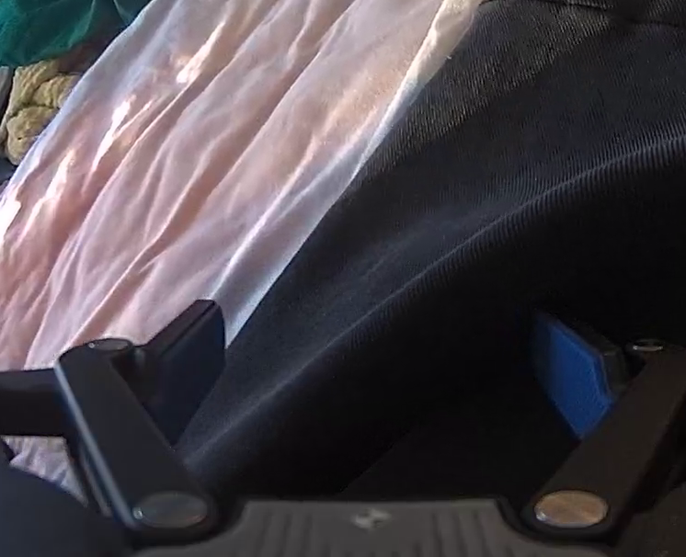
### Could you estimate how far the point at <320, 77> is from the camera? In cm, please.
About 35.3 centimeters.

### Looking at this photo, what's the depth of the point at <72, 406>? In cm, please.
Approximately 8.1 centimeters.

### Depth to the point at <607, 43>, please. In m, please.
Depth: 0.205 meters.

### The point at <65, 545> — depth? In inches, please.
Roughly 2.1 inches from the viewpoint.

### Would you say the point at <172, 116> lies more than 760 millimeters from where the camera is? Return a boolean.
false

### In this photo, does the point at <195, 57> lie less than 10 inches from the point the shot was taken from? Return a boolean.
false

